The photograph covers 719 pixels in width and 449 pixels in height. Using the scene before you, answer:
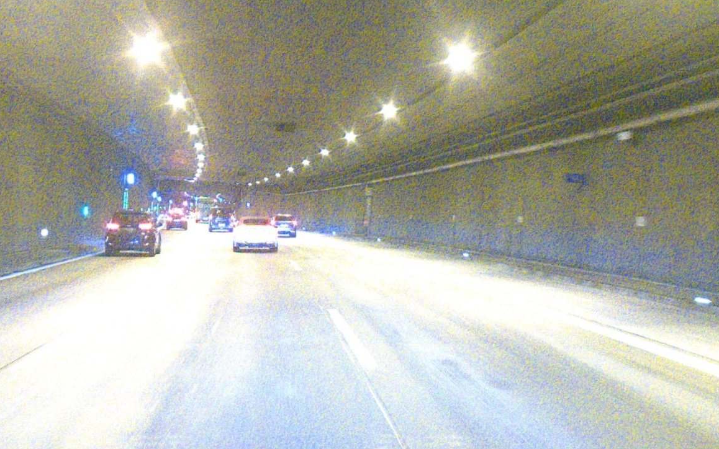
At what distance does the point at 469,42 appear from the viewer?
68.0 ft

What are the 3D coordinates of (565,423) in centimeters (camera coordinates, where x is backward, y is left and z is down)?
(-743, -151, 139)

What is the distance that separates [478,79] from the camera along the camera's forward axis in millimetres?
25919

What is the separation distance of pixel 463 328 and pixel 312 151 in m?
44.8

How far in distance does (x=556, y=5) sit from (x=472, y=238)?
78.4 feet

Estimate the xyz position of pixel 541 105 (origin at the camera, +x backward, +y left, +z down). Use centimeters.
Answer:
(-3060, -552, -345)

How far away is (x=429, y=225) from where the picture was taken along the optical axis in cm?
4827

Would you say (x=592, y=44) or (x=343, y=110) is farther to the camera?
(x=343, y=110)

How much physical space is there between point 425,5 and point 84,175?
3032cm

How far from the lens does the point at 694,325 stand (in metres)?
14.3

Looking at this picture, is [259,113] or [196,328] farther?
[259,113]

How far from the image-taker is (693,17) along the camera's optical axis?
56.8ft

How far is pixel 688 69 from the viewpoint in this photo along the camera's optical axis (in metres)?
19.2

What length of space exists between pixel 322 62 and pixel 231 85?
600 centimetres

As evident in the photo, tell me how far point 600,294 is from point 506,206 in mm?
15362

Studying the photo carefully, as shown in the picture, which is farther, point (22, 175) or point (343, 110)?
point (343, 110)

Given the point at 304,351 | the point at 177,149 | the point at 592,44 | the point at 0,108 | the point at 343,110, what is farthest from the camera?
the point at 177,149

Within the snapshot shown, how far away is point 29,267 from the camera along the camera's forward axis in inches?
1042

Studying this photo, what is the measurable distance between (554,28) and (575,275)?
746 cm

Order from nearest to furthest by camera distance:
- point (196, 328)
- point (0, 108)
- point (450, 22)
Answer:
1. point (196, 328)
2. point (450, 22)
3. point (0, 108)

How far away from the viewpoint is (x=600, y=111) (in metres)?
24.4

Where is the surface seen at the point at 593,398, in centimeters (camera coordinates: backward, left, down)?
(-842, -195, 138)

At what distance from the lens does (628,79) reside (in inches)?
953
